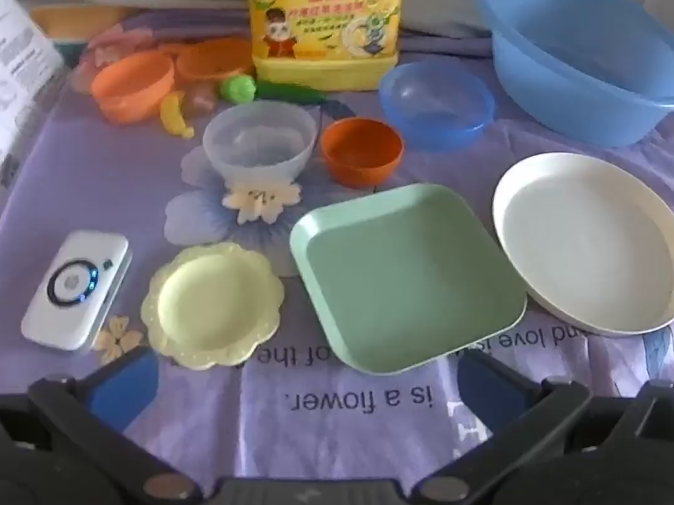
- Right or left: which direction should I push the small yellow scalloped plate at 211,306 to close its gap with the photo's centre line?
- right
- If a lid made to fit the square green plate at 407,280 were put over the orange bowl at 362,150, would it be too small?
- no
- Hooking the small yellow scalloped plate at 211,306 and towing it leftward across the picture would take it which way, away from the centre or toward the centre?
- away from the centre
